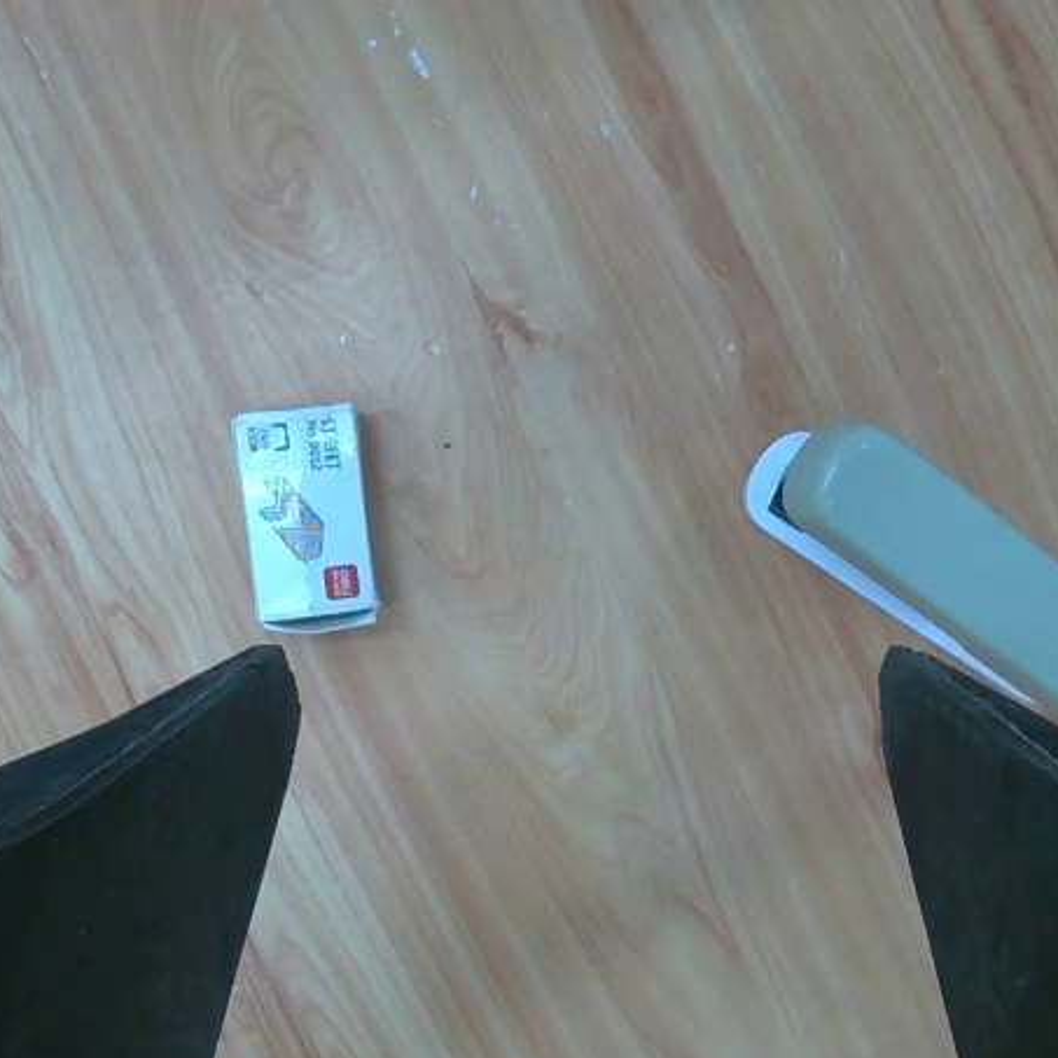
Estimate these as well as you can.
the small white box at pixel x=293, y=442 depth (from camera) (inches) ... 10.1
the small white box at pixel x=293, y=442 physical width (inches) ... 1.2
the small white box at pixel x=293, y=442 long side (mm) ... 57
